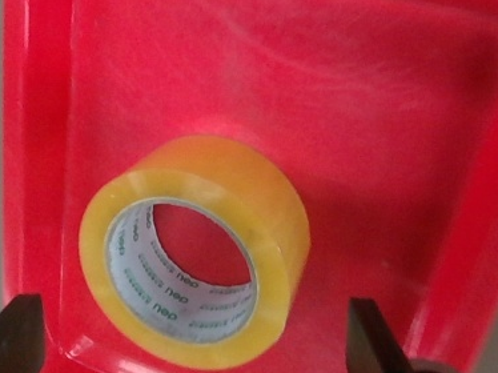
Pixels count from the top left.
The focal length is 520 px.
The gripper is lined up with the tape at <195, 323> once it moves 1 cm left and 6 cm down.
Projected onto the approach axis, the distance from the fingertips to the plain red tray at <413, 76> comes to 8 cm.
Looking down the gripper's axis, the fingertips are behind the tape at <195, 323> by 11 cm.
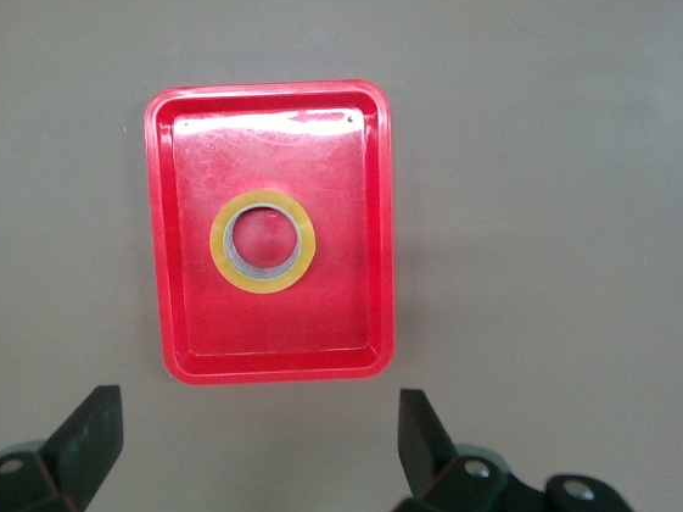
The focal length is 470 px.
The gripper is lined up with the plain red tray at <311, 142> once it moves 3 cm right and 11 cm up.
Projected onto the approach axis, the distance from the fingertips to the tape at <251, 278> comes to 34 cm.
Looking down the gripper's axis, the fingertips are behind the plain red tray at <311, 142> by 39 cm.
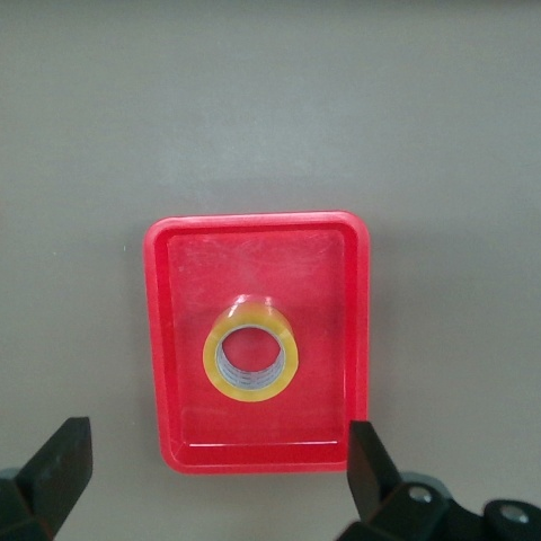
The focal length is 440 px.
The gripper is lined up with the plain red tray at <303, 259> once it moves 8 cm right and 3 cm up.
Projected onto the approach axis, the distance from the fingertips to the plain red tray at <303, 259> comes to 38 cm.
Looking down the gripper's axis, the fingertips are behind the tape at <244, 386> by 35 cm.
